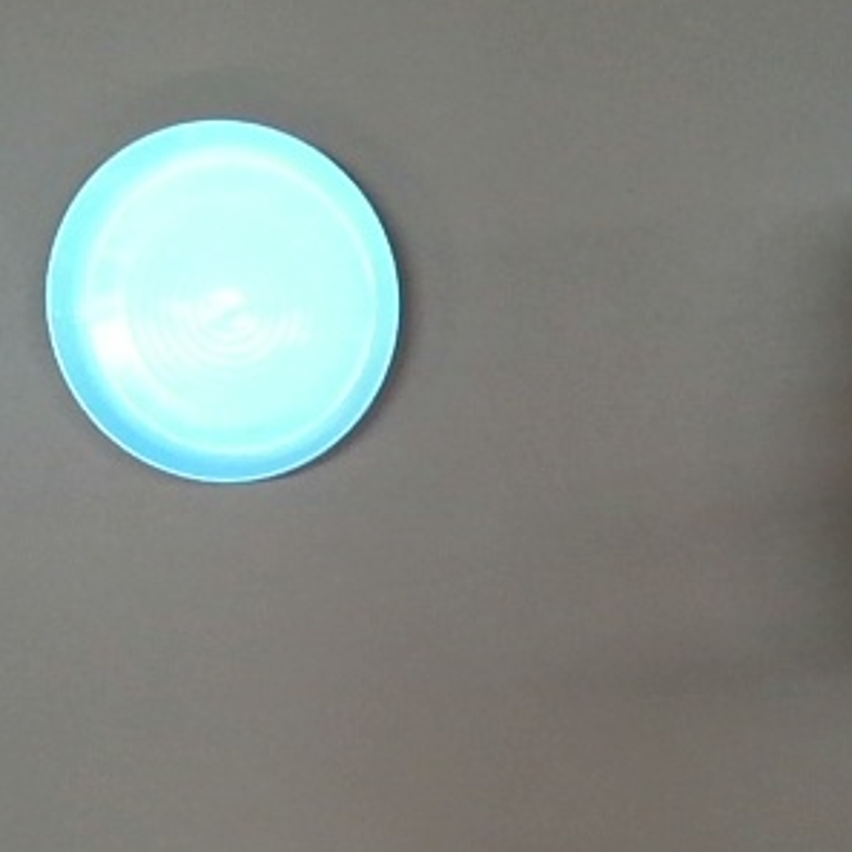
the light blue plate breadth:
187 millimetres
